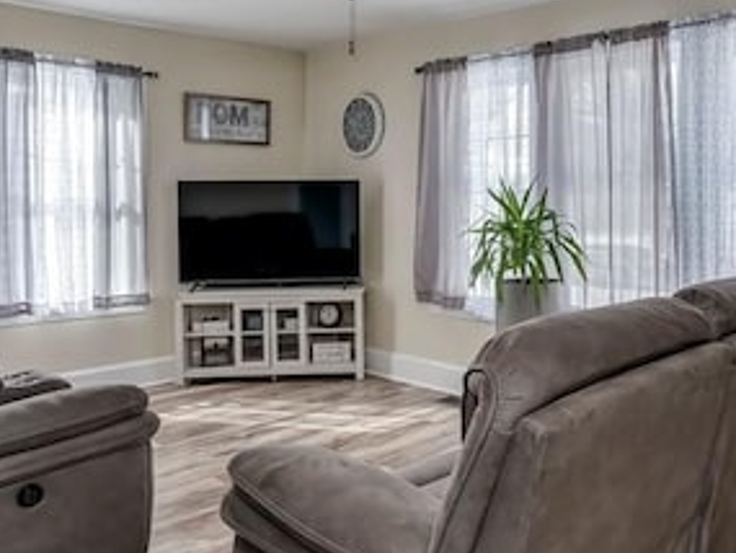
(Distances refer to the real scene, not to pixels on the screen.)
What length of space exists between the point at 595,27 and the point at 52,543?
3.39 m

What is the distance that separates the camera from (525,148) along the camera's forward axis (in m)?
4.63

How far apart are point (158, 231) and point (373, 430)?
224 cm

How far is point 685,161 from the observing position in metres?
3.71

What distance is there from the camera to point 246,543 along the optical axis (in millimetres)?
2089

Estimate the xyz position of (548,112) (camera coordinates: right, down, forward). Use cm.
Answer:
(103, -94, 439)

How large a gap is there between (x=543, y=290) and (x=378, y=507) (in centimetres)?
264

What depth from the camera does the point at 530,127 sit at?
4.58 m

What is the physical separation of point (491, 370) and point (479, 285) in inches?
140

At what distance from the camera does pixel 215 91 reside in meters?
5.96

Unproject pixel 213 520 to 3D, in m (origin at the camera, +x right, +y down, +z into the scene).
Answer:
(-0.57, 0.95, 3.44)

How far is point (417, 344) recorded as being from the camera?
18.4ft

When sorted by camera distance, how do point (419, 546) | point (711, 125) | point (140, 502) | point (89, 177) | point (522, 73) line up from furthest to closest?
point (89, 177)
point (522, 73)
point (711, 125)
point (140, 502)
point (419, 546)

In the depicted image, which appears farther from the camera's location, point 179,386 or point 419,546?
point 179,386

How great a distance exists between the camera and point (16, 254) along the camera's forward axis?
5211mm

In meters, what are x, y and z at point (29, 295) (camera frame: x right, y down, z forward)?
(-1.94, 0.09, 5.27)

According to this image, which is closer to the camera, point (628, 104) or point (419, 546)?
point (419, 546)

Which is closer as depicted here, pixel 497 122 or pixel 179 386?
pixel 497 122

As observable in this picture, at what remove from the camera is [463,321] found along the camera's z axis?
5.24 meters

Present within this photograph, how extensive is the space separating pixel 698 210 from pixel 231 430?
9.07 feet

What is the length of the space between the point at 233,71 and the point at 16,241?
186 centimetres

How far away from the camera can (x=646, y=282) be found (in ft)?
13.0

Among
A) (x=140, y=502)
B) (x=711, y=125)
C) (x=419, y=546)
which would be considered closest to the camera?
(x=419, y=546)
